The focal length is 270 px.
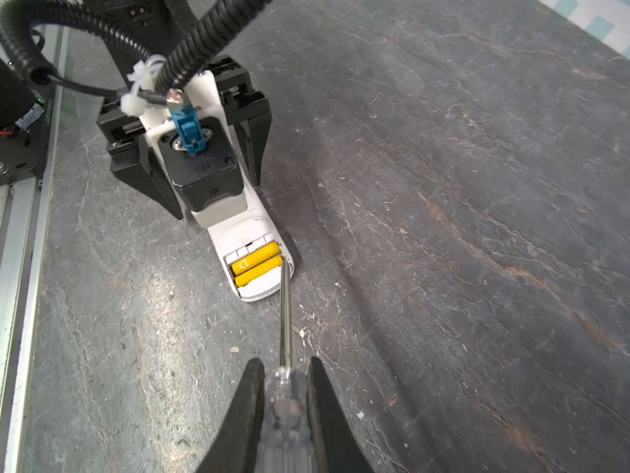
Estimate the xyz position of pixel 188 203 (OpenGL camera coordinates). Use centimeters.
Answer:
(-6.3, 1.5, -12.5)

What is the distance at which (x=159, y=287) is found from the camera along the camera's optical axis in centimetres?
22.3

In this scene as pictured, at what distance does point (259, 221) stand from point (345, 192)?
0.094 metres

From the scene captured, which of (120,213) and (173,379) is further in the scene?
(120,213)

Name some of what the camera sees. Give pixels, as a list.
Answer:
- clear-handled screwdriver [285, 319]

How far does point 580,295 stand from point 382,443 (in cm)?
19.5

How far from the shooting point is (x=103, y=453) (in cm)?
17.4

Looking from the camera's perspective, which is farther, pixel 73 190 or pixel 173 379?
pixel 73 190

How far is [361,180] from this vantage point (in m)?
0.279

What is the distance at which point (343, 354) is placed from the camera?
211 mm

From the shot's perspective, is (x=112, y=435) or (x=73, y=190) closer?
(x=112, y=435)

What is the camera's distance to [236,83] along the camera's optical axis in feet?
0.573

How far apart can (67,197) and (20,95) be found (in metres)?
0.136

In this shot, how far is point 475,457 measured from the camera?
192 mm

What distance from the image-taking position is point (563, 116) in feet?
1.068

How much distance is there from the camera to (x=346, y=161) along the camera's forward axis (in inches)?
11.37

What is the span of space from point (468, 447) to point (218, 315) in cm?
19.6

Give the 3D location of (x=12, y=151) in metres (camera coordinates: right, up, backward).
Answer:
(-0.353, 0.092, -0.266)
